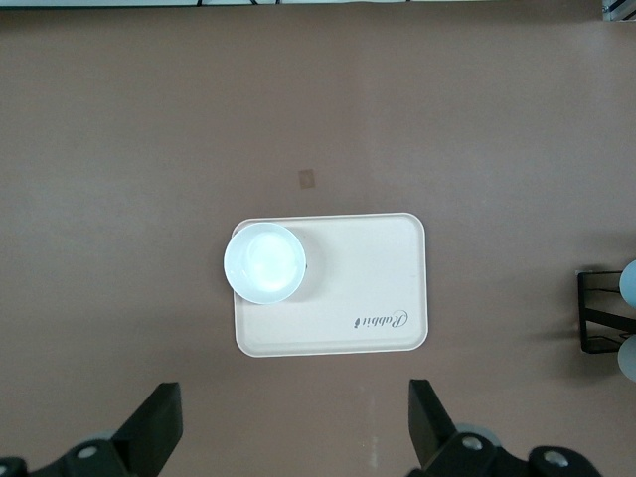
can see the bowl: yes
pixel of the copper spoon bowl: can't see any copper spoon bowl
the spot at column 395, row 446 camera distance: 618mm
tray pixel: column 368, row 269
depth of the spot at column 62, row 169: 611mm
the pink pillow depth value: not in view
